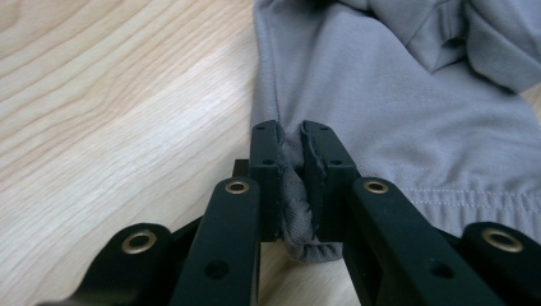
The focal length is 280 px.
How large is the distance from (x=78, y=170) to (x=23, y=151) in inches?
0.89

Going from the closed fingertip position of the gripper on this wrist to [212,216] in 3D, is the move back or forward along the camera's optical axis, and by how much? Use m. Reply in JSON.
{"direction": "back", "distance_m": 0.046}

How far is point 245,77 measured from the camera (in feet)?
0.433

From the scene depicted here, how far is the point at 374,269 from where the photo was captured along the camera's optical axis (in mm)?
66

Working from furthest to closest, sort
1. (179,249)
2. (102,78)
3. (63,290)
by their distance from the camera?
(102,78), (63,290), (179,249)

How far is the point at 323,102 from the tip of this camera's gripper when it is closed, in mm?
28

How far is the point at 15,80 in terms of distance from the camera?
0.386ft

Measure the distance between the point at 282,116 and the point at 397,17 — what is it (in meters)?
0.081

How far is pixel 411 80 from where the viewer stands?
0.432 feet

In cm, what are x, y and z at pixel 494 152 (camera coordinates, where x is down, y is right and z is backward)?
(0.0, 9.9, -12.2)

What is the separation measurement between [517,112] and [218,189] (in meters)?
0.148

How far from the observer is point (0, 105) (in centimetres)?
11.3

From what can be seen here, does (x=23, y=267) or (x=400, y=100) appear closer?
(x=23, y=267)

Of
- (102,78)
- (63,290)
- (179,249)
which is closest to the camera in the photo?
(179,249)

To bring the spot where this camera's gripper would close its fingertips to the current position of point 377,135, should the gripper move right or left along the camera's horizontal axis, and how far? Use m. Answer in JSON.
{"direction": "right", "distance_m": 0.034}

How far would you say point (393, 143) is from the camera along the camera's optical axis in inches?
4.48

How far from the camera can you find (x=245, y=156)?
117 mm

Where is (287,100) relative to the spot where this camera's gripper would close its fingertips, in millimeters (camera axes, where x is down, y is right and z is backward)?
(-25, -2, -9)

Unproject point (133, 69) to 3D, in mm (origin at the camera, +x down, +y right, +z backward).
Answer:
(-39, -63, -127)

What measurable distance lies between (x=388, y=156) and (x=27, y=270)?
13.6 centimetres

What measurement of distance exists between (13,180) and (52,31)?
0.241 feet

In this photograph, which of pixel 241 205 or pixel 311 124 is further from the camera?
pixel 311 124

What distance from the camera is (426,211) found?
0.342ft

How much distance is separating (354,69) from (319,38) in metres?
0.022

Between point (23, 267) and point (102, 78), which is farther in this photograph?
point (102, 78)

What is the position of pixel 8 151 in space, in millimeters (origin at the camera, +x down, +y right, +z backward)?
(-1, -101, -106)

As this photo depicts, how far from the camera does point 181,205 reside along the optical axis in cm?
10.7
